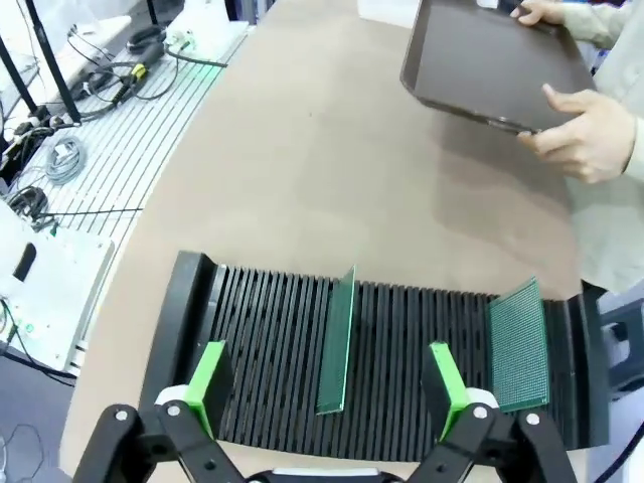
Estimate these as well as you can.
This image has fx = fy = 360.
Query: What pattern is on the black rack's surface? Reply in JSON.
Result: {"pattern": "parallel ridges"}
Query: Please determine how far apart the rack @ (262,342) and the spot @ (102,131) are. Use inches. Number only.
Result: 28.2
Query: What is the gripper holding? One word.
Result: Nothing
Query: What distance separates the point at (29,280) from the camera? Use inches. Number only.
Result: 15.7
Query: How far does the rack @ (262,342) lie from the point of view of this shot? Use inches. Number only.
Result: 13.5
Query: Can you tell how far the spot @ (102,131) is from the camera? Use inches. Number only.
Result: 28.5
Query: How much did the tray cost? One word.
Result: Unknown
